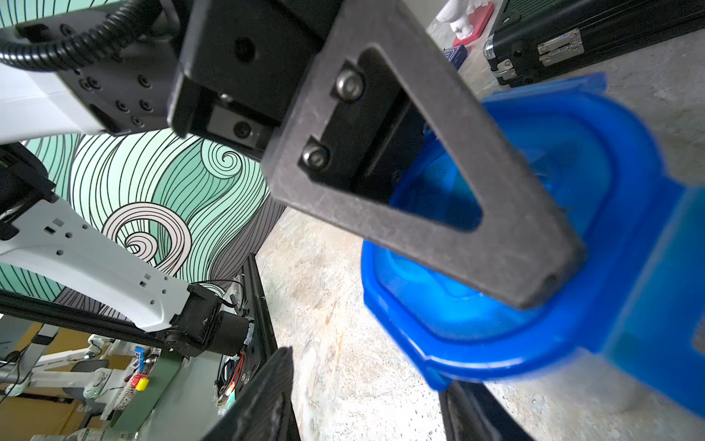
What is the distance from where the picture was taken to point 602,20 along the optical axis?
0.204 meters

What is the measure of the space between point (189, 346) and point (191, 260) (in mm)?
358

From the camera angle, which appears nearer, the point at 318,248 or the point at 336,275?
the point at 336,275

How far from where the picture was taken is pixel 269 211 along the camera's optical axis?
733mm

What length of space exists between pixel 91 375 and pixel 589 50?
1589mm

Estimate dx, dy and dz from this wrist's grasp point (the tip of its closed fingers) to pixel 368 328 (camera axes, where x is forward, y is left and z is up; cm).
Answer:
(17.8, -1.0, -6.3)

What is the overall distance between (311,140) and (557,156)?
0.227ft

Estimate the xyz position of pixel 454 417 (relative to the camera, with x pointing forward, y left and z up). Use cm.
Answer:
(8.2, -3.2, -6.2)

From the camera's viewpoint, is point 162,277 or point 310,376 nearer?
point 310,376

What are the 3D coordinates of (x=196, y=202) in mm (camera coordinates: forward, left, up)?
(640, 421, 37)

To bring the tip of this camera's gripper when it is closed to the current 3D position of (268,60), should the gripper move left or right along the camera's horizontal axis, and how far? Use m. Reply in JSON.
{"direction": "left", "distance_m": 0.028}

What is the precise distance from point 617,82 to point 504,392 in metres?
0.255

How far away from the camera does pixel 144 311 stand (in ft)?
1.089

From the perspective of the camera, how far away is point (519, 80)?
0.901 feet

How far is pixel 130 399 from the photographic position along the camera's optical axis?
63.2 centimetres

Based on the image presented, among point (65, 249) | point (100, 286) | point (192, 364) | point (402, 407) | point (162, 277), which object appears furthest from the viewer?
point (192, 364)

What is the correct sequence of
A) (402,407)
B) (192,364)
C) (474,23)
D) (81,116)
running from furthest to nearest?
(192,364), (474,23), (402,407), (81,116)

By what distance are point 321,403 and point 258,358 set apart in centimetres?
16.6

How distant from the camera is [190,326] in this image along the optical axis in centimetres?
37.6

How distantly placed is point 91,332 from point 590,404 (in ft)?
2.874

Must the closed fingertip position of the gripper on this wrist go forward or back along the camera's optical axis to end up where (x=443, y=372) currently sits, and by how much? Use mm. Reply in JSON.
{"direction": "back", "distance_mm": 32}

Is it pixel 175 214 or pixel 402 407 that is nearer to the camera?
pixel 402 407

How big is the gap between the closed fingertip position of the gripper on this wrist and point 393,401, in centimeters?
15.8

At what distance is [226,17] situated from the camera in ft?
0.215

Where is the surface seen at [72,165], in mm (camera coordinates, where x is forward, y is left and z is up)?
(518, 600, 101)

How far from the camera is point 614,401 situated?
0.132 metres

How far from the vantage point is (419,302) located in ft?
0.249
